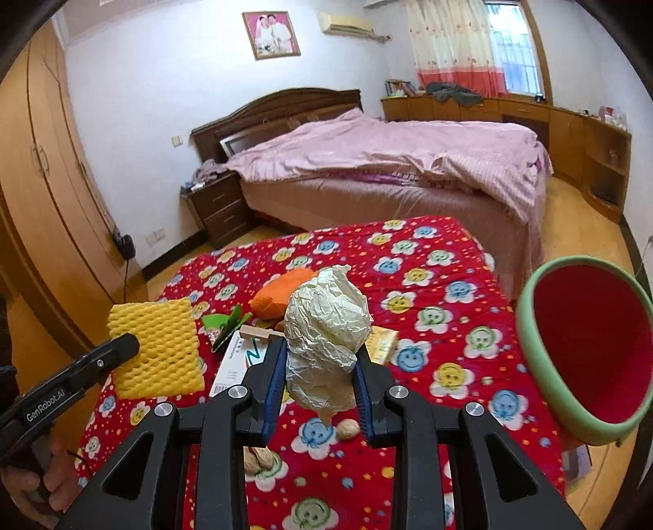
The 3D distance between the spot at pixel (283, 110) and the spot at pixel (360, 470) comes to 2647 millimetres.
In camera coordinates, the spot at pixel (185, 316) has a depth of 186 millimetres.
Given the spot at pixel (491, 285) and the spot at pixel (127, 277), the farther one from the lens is the spot at pixel (127, 277).
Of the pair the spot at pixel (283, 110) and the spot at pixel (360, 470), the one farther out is the spot at pixel (283, 110).
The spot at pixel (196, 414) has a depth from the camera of 67 millimetres.
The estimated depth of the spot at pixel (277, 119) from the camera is 2060 millimetres.
